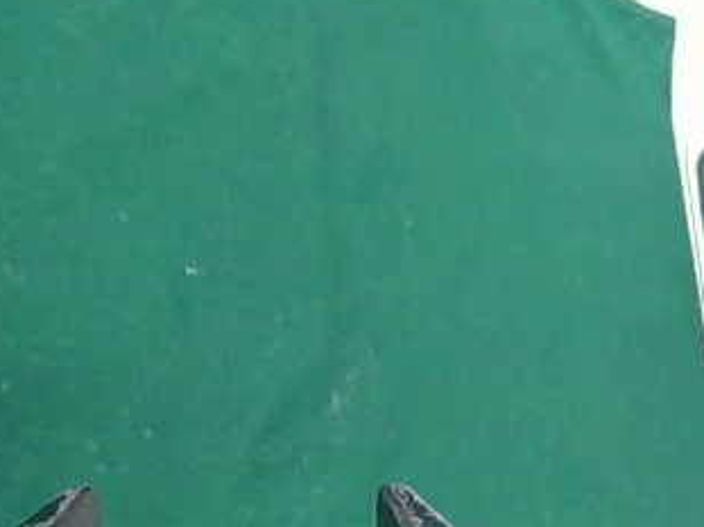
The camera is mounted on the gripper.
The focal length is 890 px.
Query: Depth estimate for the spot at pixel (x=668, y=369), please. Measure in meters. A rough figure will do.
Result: Maybe 0.46 meters.
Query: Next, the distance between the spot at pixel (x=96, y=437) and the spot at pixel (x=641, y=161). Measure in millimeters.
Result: Approximately 374 millimeters.
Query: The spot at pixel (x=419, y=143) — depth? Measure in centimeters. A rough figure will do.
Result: It's 34 centimeters away.
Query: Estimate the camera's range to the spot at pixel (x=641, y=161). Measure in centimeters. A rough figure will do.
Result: I'd say 50 centimeters.
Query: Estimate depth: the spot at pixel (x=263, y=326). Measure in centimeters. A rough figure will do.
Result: Estimated at 26 centimeters.
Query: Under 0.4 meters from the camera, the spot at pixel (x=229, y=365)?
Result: yes
